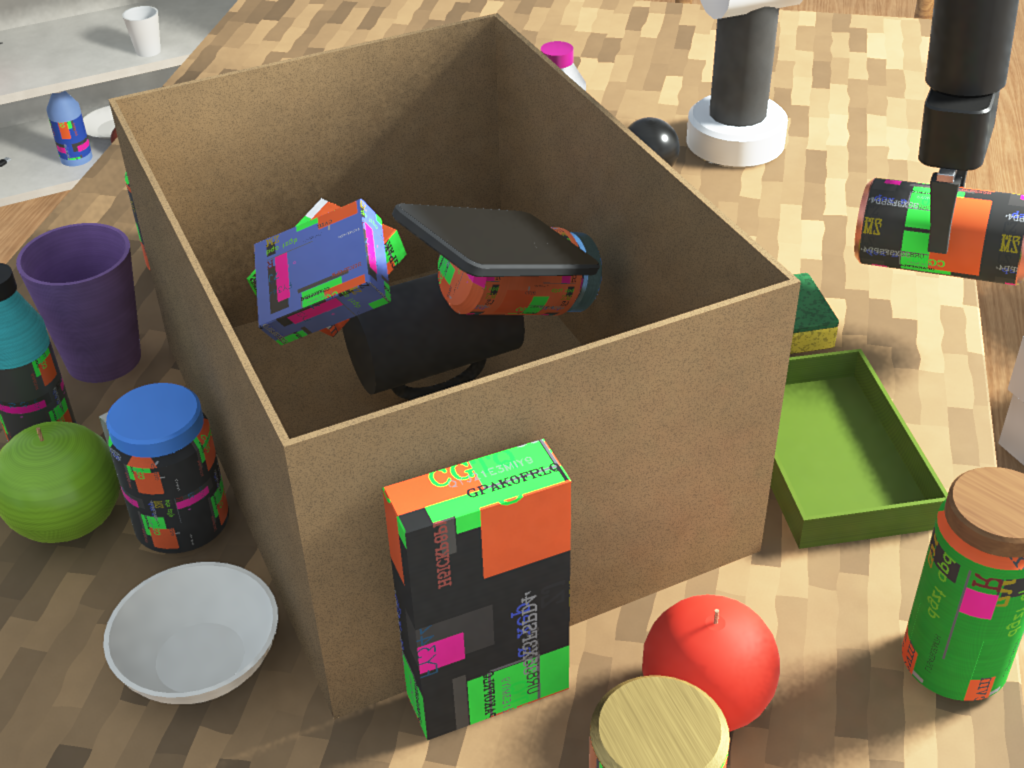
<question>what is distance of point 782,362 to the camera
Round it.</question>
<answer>75 cm</answer>
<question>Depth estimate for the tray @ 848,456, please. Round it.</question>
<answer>92 cm</answer>
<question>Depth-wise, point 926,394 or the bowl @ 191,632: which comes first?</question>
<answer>the bowl @ 191,632</answer>
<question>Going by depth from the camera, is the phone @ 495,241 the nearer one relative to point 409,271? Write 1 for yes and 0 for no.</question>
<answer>1</answer>
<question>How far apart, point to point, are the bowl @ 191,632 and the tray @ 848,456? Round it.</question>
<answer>47 cm</answer>
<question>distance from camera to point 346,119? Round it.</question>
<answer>99 cm</answer>
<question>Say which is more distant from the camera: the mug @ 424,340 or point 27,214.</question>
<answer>point 27,214</answer>
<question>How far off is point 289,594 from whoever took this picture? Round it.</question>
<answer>79 cm</answer>
